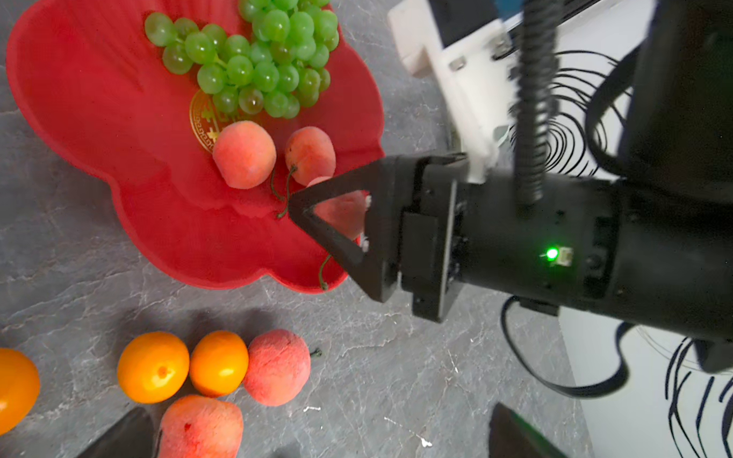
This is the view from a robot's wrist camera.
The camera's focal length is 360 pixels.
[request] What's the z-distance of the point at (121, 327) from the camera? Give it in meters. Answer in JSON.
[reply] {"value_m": 0.181}
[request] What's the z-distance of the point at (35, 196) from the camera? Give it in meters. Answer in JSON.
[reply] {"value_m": 0.163}
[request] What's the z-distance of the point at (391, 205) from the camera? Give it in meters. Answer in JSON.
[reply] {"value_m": 0.165}
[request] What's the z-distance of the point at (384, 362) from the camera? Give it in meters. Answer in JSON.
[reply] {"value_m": 0.324}
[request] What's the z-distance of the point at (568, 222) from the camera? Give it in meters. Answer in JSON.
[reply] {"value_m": 0.157}
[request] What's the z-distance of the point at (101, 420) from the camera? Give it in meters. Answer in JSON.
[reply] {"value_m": 0.167}
